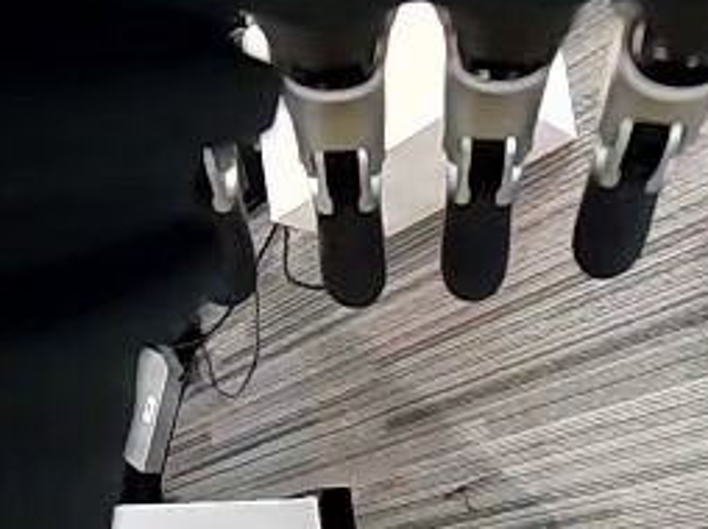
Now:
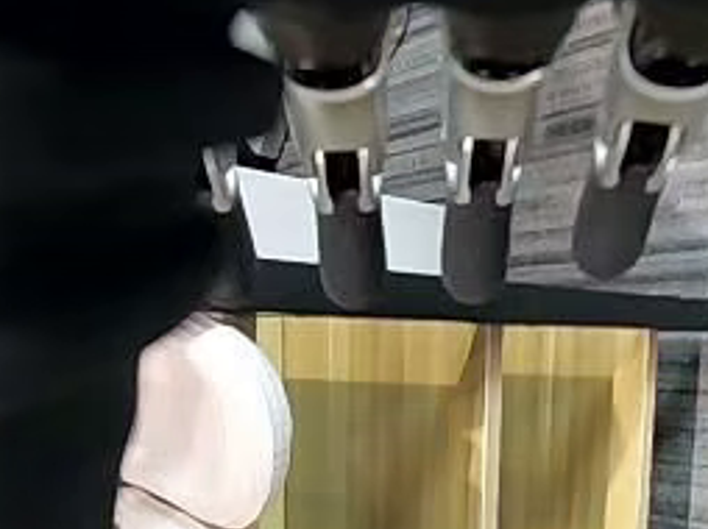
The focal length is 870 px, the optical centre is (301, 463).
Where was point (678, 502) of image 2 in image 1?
out of view
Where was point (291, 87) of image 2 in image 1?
on the gripper
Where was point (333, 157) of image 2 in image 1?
on the gripper
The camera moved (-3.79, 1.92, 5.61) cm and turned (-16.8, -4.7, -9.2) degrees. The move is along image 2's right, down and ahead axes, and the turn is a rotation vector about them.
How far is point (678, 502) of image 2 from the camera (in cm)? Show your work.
Match in image 1: out of view, so can't triangulate
Depth ≈ 72.6 cm
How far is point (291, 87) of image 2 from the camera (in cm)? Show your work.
Match in image 1: it moves with the camera, so can't triangulate
Depth ≈ 12.9 cm
